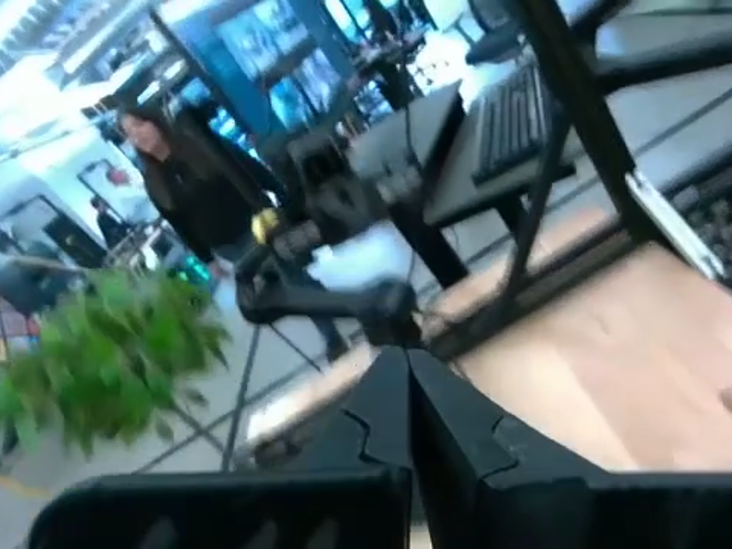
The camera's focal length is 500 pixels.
For the surface at (x=496, y=292) and the surface at (x=648, y=261), whose distance to the camera is larger? surface at (x=496, y=292)
depth check: the surface at (x=170, y=287) vs the surface at (x=633, y=296), which is farther surface at (x=633, y=296)
camera to the surface at (x=662, y=465) distance pls
In inches, please. No need to be exact. Leave out the unit. 18
Less than 23 in from the camera: is that where the surface at (x=334, y=397) is? (Y/N) N
What depth does the camera see the surface at (x=145, y=353) at in inches? No need to be exact. Leave out the unit. 18
